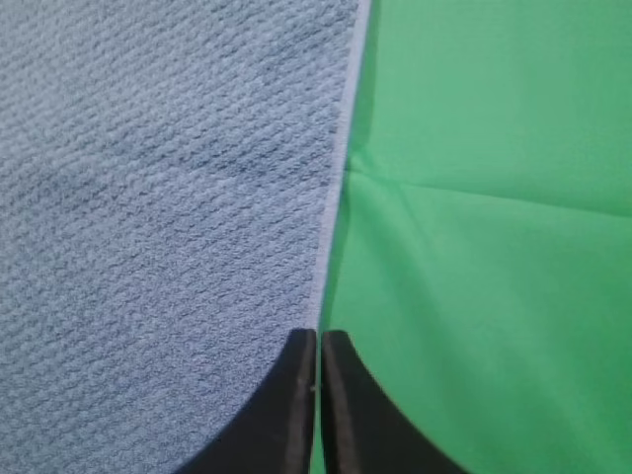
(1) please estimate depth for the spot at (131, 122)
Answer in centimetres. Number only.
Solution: 30.8
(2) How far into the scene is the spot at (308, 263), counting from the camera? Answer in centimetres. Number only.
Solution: 29.4
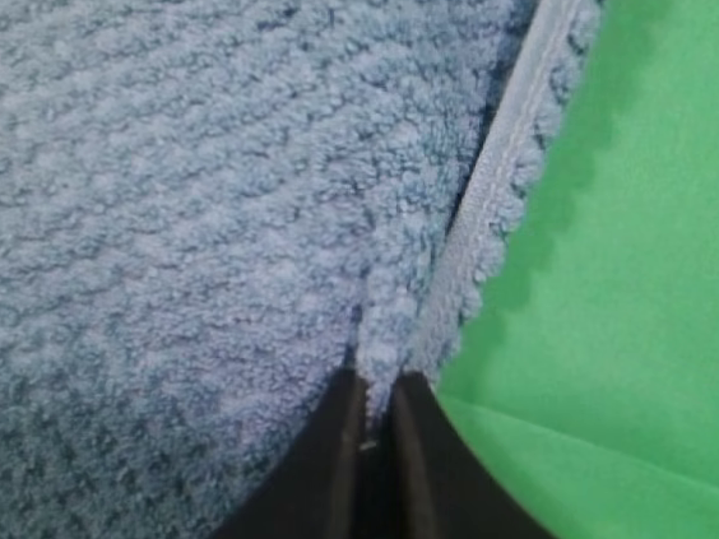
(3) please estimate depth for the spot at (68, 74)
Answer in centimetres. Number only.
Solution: 15.7
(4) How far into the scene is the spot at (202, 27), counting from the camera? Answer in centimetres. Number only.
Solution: 15.5
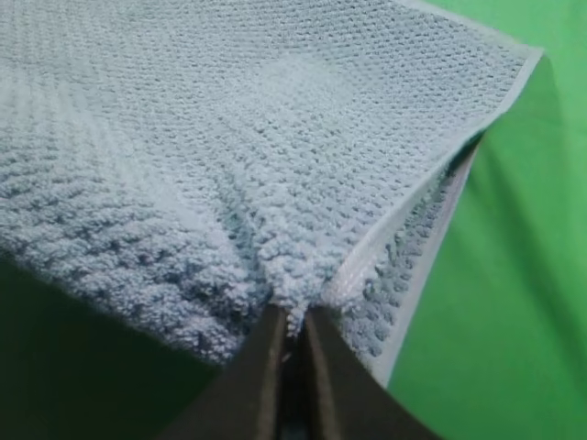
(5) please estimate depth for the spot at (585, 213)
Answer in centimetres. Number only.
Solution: 31.3
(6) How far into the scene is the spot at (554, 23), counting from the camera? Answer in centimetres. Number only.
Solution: 37.7
